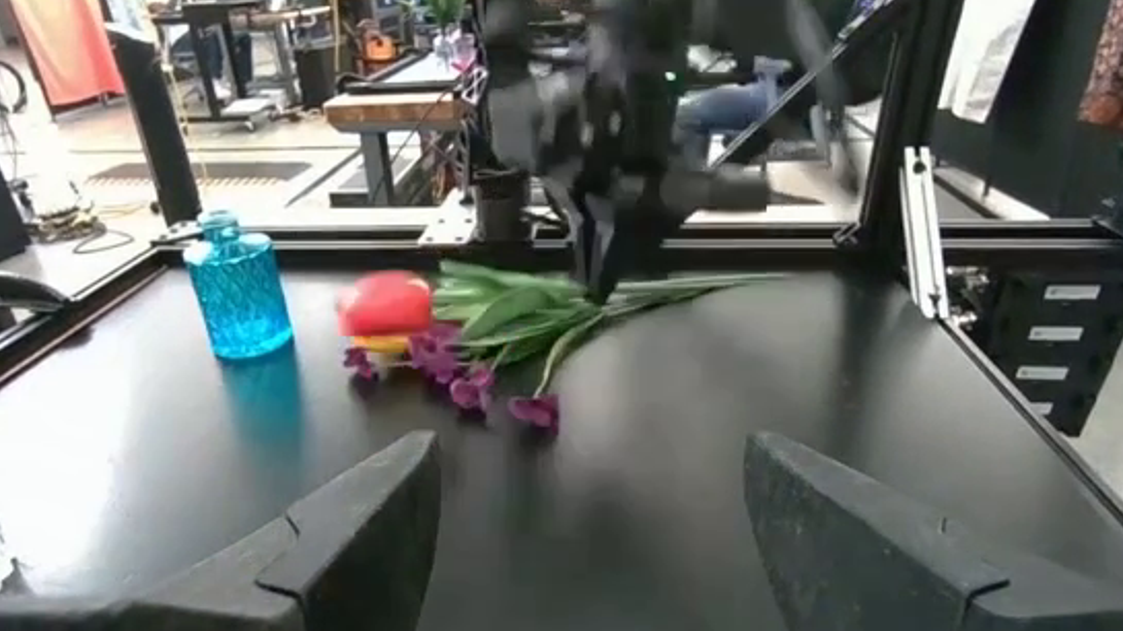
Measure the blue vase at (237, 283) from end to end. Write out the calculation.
Real span ≈ 11.2 cm
Opposite edges: (215, 212), (259, 354)
Span in pixels = sqrt((259 - 215)^2 + (354 - 212)^2) = 149 px
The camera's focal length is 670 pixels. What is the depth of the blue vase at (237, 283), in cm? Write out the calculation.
Depth = focal length * real span / span in pixels = 670 * 11.2 / 149 = 50.4 cm
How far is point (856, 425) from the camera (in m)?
0.420
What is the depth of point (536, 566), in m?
0.334
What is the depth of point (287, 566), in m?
0.063
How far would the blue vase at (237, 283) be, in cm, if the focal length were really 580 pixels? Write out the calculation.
Depth = focal length * real span / span in pixels = 580 * 11.2 / 149 = 43.6 cm
